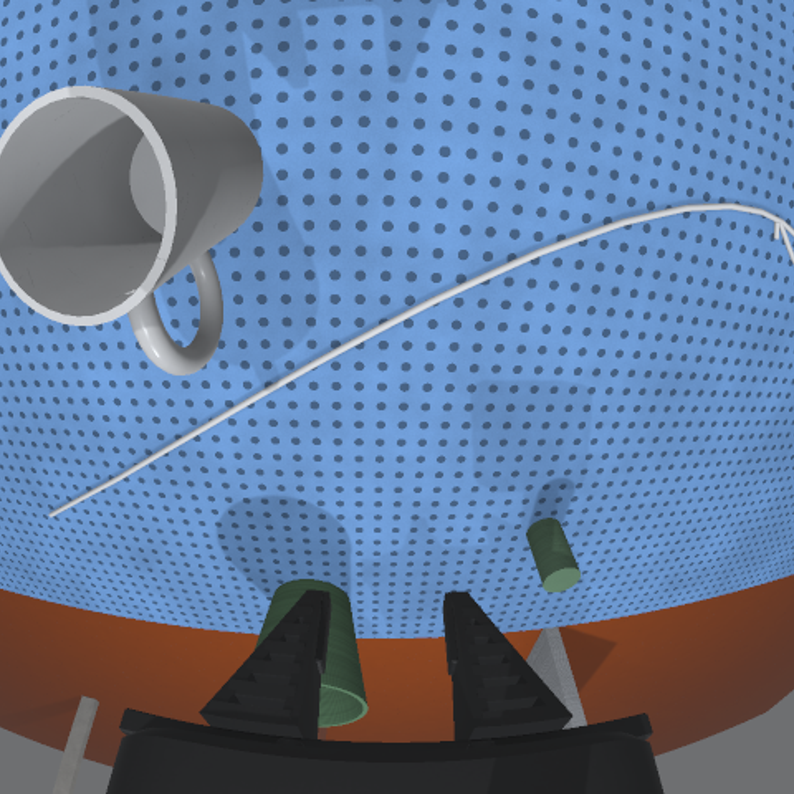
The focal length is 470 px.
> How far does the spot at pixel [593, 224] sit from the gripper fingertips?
~188 millimetres
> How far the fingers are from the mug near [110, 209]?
~183 millimetres
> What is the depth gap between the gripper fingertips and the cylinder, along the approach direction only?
~111 millimetres
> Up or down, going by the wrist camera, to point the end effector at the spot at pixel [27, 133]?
Up
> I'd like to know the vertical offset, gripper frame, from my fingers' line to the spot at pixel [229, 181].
97 millimetres up
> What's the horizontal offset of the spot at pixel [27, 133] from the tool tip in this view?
102 millimetres left
